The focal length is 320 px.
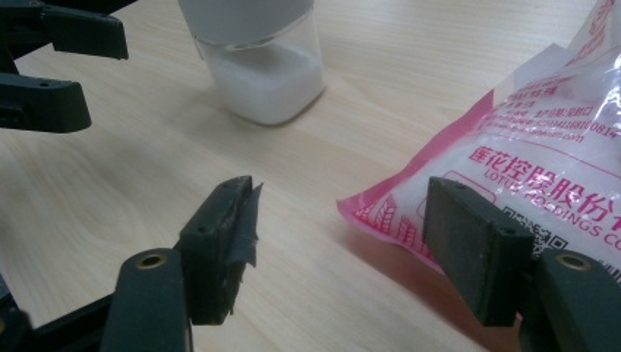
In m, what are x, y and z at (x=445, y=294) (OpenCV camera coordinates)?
(0.062, 0.053, 0.143)

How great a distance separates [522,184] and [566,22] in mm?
248

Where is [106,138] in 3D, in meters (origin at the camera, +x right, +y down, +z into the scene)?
(-0.175, -0.032, 0.272)

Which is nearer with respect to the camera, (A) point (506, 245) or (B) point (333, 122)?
(A) point (506, 245)

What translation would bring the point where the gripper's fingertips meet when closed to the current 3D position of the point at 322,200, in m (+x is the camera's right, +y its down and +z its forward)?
(-0.001, 0.008, 0.077)

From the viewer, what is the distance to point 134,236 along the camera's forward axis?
0.646 feet

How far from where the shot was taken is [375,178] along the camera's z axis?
0.19 metres

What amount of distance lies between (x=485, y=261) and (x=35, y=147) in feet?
1.17

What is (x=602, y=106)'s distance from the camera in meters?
0.10

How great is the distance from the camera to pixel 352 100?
24.7 cm

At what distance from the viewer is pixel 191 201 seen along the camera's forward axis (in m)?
0.21

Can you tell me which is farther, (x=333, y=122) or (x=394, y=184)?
(x=333, y=122)

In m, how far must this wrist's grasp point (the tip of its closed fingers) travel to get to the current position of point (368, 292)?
0.06

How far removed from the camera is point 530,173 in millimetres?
111

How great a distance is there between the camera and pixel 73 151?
26.8cm

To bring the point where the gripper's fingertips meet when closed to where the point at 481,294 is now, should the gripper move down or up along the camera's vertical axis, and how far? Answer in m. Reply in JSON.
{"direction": "down", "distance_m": 0.019}

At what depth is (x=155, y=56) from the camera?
36.1 cm

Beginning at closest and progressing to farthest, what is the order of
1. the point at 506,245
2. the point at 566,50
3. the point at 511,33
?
the point at 506,245 < the point at 566,50 < the point at 511,33

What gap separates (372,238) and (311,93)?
0.410 feet

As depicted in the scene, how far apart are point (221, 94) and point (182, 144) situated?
50 mm

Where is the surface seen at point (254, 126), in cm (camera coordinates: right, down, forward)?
(-4.3, -3.8, 24.6)

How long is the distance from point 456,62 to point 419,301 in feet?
0.65

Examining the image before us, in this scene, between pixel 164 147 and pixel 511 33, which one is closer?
pixel 164 147

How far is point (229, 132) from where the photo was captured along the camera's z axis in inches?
9.73

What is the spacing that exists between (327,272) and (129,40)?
0.41 metres

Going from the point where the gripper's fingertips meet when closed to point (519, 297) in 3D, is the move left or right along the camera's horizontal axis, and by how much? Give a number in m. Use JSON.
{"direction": "right", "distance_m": 0.035}

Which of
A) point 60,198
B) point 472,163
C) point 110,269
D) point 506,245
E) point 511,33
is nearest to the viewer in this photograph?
point 506,245
